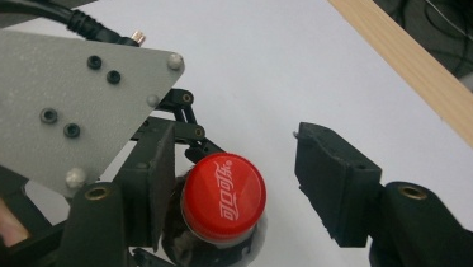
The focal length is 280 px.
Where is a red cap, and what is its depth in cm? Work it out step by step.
Pixel: (225, 197)
Endpoints: (187, 177), (258, 219)
Apparent size = √((258 − 187)² + (219 − 177)²) = 82 px
Real size ≈ 3.2 cm
Depth = focal length × real size ÷ apparent size = 280 × 3.2 ÷ 82 = 10.9 cm
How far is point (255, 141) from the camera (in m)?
0.34
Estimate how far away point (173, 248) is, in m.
0.15
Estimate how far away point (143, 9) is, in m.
0.42
